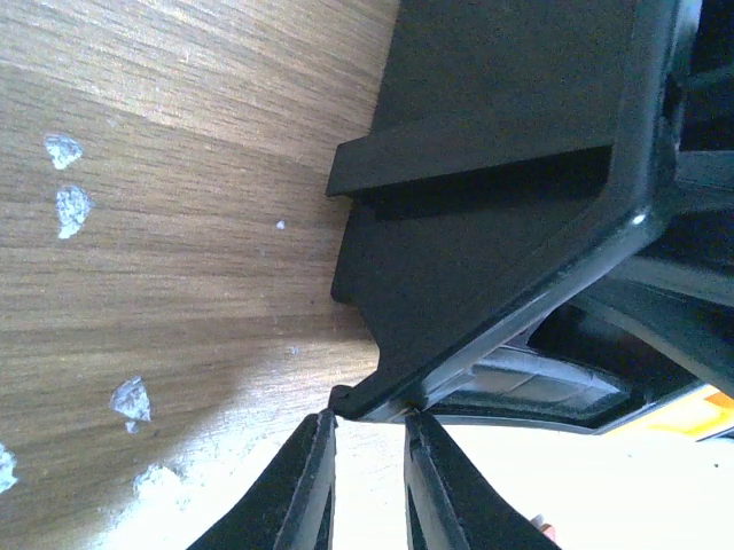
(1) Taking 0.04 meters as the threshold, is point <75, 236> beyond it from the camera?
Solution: Yes.
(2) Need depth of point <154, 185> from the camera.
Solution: ~0.092 meters.
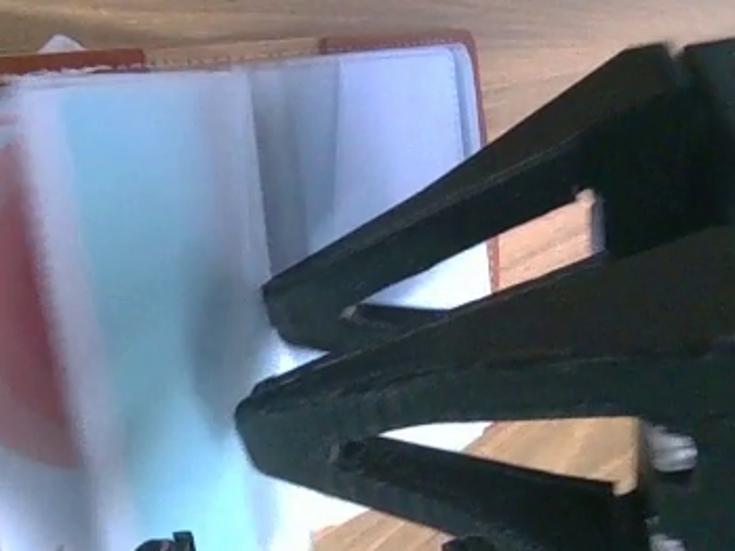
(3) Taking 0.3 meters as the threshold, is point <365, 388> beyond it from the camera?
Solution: No.
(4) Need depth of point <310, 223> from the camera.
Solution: ~0.165 meters.
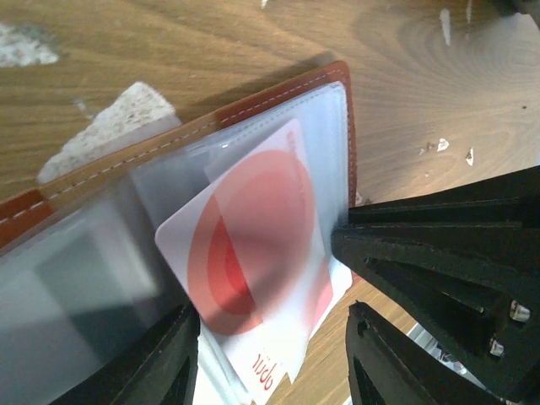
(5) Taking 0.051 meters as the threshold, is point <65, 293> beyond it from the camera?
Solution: Yes.
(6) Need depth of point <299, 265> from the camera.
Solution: ~0.116 meters.
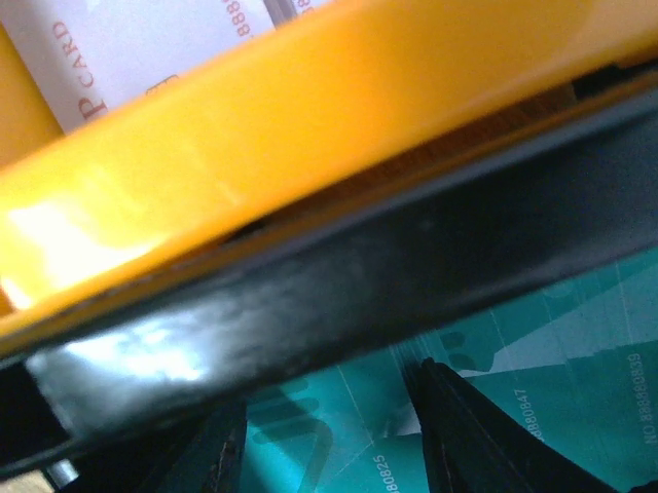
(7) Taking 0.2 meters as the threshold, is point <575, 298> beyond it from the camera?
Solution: No.
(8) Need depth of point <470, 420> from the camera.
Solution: ~0.066 meters.
